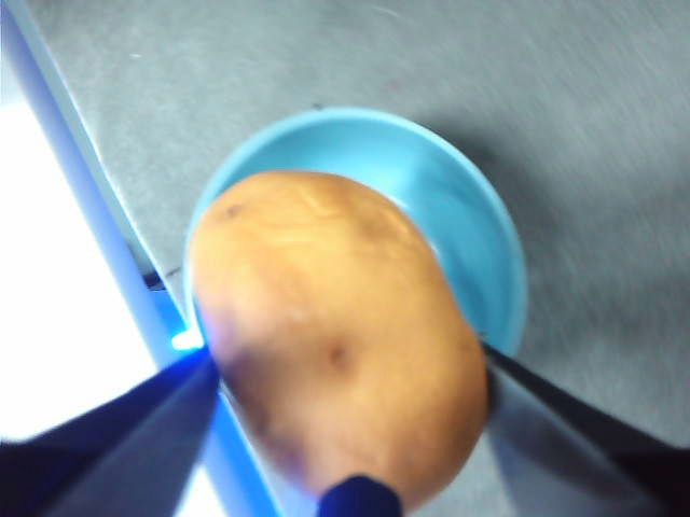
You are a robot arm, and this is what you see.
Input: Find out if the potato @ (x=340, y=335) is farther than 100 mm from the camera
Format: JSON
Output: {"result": false}
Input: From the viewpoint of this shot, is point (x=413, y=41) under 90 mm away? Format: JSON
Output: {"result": false}
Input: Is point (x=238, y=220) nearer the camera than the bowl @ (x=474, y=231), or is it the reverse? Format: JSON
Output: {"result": "point (x=238, y=220)"}
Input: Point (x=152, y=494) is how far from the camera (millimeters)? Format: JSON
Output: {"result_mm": 72}
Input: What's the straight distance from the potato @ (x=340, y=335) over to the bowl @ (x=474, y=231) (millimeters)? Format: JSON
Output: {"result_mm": 134}
